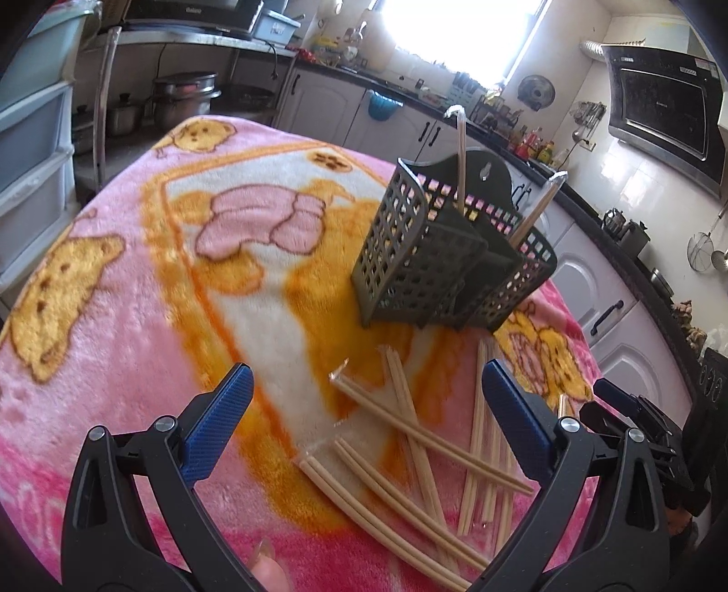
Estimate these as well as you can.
Estimate how far the spot at [512, 327] lies from the spot at [376, 86] in the physical scene.
A) 261 centimeters
B) 76 centimeters
C) 141 centimeters
D) 482 centimeters

C

Which one is more distant from the lens: the spot at [542, 82] or the spot at [532, 385]?
A) the spot at [532, 385]
B) the spot at [542, 82]

B

Now determine: the spot at [222, 361] or the spot at [512, 327], which is farther from the camera?
A) the spot at [222, 361]
B) the spot at [512, 327]

B

distance from camera to the spot at [454, 404]?
A) 10 centimeters
B) 21 centimeters

B

How far back from the lens is the spot at [376, 86]?
A) 239 centimeters
B) 339 centimeters
C) 119 centimeters
D) 169 centimeters

C

